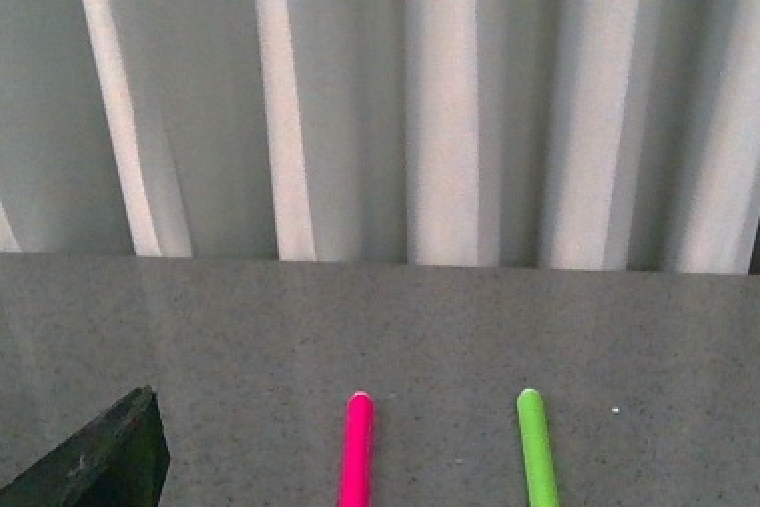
[request] how much do we shift the wrist sideways to center the fingers on the pink pen at (358, 456)
Use inches.
[reply] left 1.6
[request] What's the range from the camera to the pink pen at (358, 456)? Use inches. Leave out the unit.
[reply] 17.7
